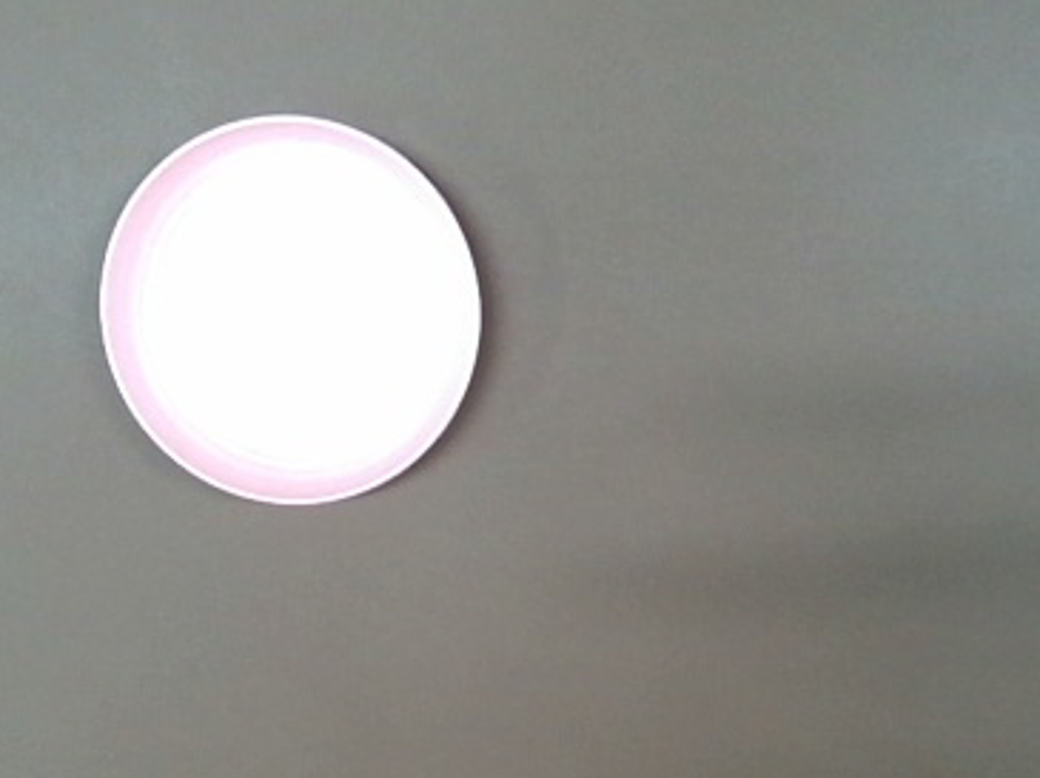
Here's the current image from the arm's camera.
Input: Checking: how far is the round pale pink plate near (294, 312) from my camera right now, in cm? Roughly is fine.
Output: 59 cm
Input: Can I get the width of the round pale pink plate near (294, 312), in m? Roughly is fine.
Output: 0.20 m
